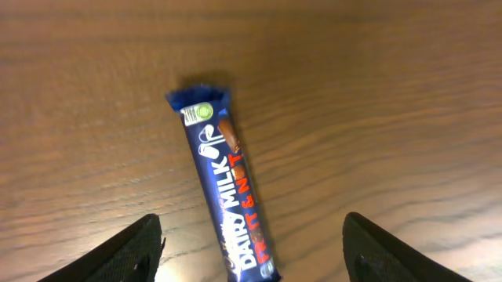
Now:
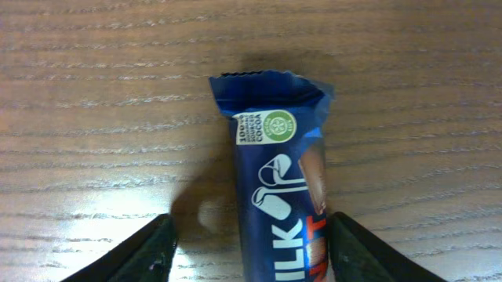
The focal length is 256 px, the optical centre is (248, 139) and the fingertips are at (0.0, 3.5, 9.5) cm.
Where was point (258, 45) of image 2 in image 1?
[188, 72]
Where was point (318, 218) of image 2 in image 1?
[235, 154]
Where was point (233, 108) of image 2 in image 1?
[179, 108]
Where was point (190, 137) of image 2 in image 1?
[162, 130]
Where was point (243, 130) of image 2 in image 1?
[187, 117]
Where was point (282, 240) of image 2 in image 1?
[218, 169]
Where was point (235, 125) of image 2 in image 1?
[183, 116]
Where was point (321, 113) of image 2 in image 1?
[225, 101]
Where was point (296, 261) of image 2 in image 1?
[227, 178]
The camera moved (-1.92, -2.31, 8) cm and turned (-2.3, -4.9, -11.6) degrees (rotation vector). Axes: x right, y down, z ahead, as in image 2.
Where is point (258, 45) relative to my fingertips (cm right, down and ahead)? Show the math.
In image 1: (188, 72)
Lens distortion: small
With the camera's turn undone = (188, 72) rotated by (2.3, 4.9, 11.6) degrees = (226, 53)
Parallax in x = 226 - 258 = -32 px
Pixels from centre = 226 - 248 = -22 px
Depth = (focal length * move right - pixels from centre * move ahead) / parallax = (256 * (-1.92) - (-22) * 8) / (-32) = (-491.52 - (-176)) / (-32) = -315.52 / (-32) = 9.9 cm
Right of the camera = (x - centre x) * depth / focal length = (258 - 248) * 9.9 / 256 = 0.4 cm
Down from the camera = (y - centre y) * depth / focal length = (45 - 139) * 9.9 / 256 = -3.6 cm
From the fingertips = (right, down, depth) - fingertips = (0.4, -3.6, 9.9) - (0.0, 3.5, 9.5) = (0.4, -7.1, 0.4) cm
Between the fingers? no
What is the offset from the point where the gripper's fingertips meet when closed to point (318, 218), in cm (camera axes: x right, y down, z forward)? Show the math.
In image 1: (235, 154)
Lens distortion: small
With the camera's turn undone = (235, 154) rotated by (2.3, 4.9, 11.6) degrees = (255, 143)
Parallax in y = 143 - 218 = -75 px
Pixels from centre = 143 - 139 = 4 px
Depth = (focal length * move down - pixels from centre * move ahead) / parallax = (256 * (-2.31) - 4 * 8) / (-75) = (-591.36 - 32) / (-75) = -623.36 / (-75) = 8.3 cm
Right of the camera = (x - centre x) * depth / focal length = (318 - 248) * 8.3 / 256 = 2.3 cm
Down from the camera = (y - centre y) * depth / focal length = (218 - 139) * 8.3 / 256 = 2.6 cm
From the fingertips = (right, down, depth) - fingertips = (2.3, 2.6, 8.3) - (0.0, 3.5, 9.5) = (2.3, -0.9, -1.2) cm
Between the fingers? maybe
